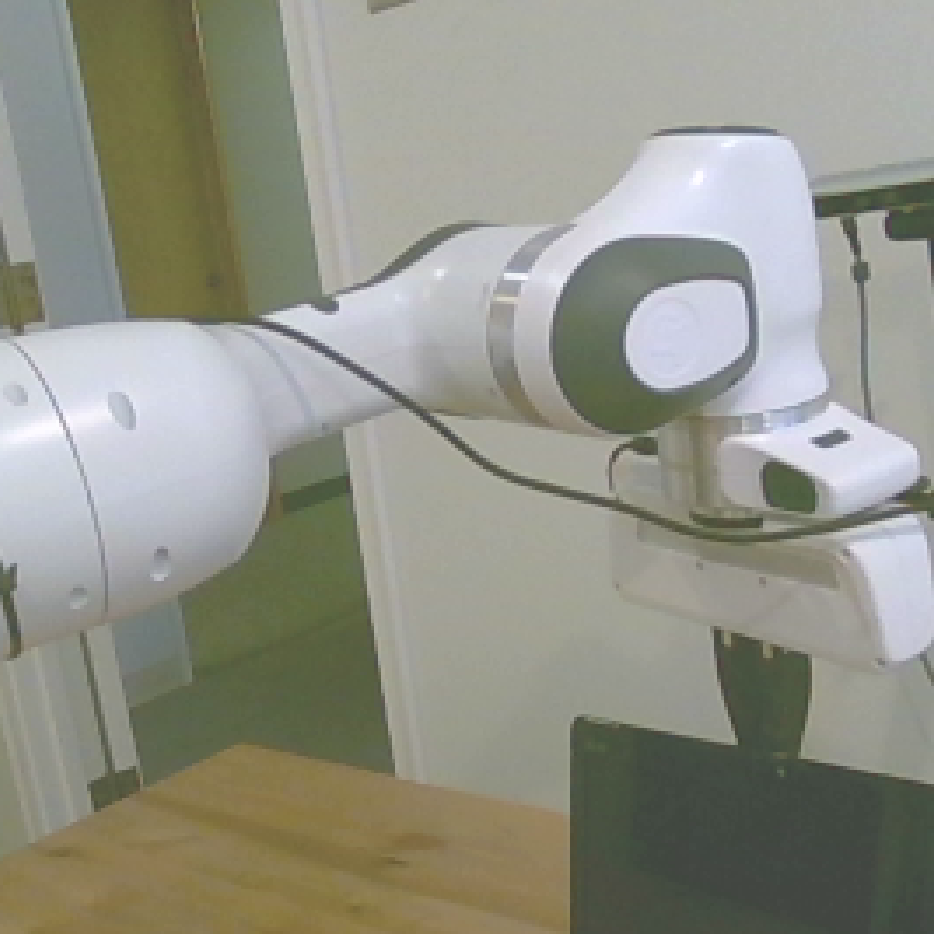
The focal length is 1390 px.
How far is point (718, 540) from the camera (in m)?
0.718
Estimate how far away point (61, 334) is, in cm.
48.3
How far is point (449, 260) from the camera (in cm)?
65.7
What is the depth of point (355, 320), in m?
0.647
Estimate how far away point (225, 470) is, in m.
0.489
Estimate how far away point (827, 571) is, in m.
0.662
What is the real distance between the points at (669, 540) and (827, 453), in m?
0.127
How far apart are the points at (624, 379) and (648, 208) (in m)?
0.081
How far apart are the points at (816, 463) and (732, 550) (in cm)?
8.9
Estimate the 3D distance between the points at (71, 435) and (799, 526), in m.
0.344
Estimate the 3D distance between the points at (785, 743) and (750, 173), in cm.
29.8
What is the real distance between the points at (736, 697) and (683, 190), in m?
0.279
